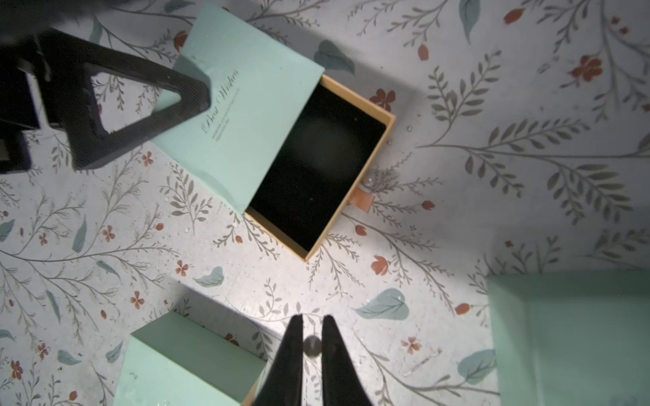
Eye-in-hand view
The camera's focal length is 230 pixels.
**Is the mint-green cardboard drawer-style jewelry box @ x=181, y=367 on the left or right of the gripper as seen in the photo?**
left

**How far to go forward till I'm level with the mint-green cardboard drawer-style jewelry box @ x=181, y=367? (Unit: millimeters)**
21

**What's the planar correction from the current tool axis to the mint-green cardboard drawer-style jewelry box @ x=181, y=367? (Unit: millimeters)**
85 to the left; 65 down

